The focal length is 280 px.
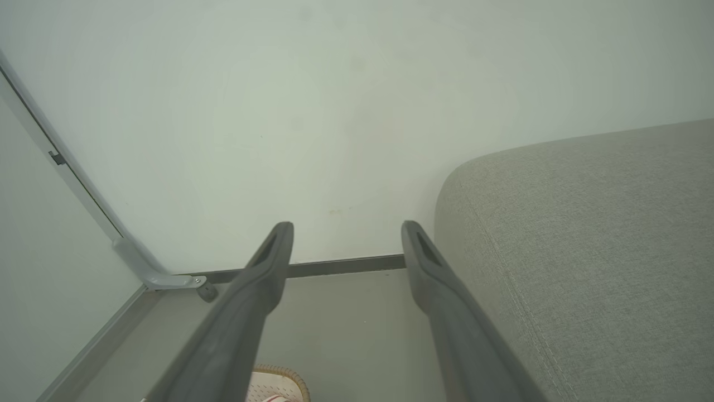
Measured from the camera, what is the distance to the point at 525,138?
528 mm

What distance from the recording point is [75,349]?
629 mm

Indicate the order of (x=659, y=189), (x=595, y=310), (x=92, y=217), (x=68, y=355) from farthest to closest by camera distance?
(x=92, y=217), (x=68, y=355), (x=659, y=189), (x=595, y=310)

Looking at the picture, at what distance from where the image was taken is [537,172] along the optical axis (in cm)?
37.6

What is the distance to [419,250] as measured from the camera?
9.8 cm

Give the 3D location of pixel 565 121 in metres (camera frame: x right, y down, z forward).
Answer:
(0.388, -0.188, 0.503)

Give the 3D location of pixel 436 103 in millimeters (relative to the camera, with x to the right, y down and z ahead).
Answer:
(146, -222, 512)

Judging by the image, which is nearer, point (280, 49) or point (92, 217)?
point (280, 49)

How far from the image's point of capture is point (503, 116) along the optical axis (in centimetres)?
51.2

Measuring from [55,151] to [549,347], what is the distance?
103.8cm

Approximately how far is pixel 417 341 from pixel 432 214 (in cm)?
28.9

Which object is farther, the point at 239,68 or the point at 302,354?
the point at 302,354

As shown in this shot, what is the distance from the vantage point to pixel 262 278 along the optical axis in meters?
0.084

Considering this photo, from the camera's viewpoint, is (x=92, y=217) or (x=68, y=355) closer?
(x=68, y=355)

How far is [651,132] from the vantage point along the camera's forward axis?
0.398 meters

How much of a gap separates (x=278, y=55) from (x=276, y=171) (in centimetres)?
23.5

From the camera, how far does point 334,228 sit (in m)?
0.708

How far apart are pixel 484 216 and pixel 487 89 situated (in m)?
0.273

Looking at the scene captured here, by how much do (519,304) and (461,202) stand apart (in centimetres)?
19.6

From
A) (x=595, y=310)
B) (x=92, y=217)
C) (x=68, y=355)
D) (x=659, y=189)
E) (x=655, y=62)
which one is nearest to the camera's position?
(x=595, y=310)

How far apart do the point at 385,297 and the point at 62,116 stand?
0.887m

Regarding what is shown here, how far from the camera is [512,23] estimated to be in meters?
0.429

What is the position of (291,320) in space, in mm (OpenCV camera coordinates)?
(-171, 251, 697)
